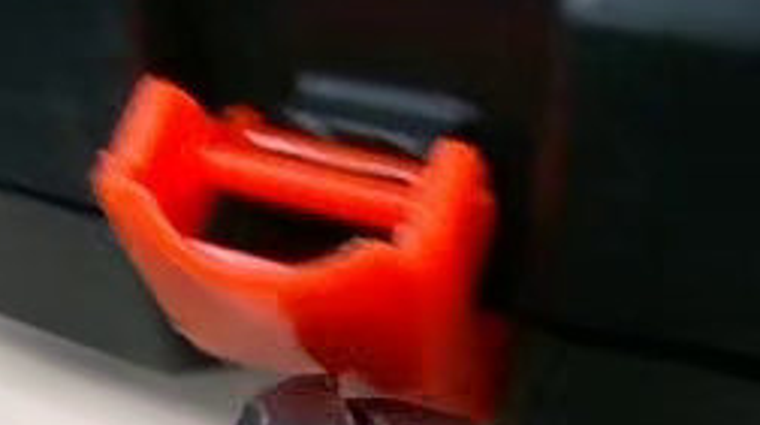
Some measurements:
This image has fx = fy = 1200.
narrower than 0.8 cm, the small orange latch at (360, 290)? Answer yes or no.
No
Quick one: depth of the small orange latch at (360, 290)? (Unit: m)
0.082 m from the camera.
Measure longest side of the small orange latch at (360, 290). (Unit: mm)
around 28 mm
